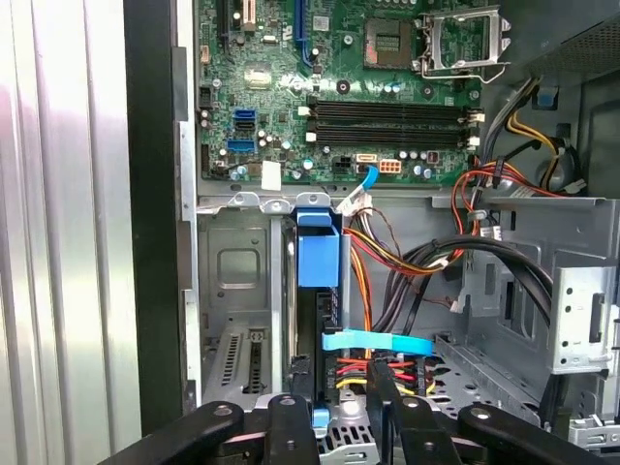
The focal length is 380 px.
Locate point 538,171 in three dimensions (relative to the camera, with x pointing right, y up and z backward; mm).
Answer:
(221, 63, -369)

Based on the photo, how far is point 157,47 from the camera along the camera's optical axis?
161 millimetres

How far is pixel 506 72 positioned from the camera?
32.6 centimetres

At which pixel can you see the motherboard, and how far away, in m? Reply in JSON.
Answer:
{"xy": [339, 87], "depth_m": 0.329}

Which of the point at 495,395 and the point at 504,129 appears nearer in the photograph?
the point at 495,395

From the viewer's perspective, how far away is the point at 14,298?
1.083 feet

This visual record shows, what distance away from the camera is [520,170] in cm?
36.7

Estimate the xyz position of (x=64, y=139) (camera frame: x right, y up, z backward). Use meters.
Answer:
(-0.209, 0.083, -0.322)

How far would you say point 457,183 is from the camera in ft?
1.098

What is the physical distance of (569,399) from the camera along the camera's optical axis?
24.2 cm

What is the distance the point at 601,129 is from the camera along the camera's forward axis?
346mm

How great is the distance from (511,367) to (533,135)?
188 mm

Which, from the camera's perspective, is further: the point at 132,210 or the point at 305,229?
the point at 305,229

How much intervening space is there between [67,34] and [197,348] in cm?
29.6

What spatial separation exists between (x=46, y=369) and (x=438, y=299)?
1.209ft

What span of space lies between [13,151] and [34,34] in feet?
0.320

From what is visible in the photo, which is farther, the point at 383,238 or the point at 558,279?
the point at 383,238

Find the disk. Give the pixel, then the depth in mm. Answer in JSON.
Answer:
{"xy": [312, 330], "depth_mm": 205}

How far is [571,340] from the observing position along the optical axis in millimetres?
213
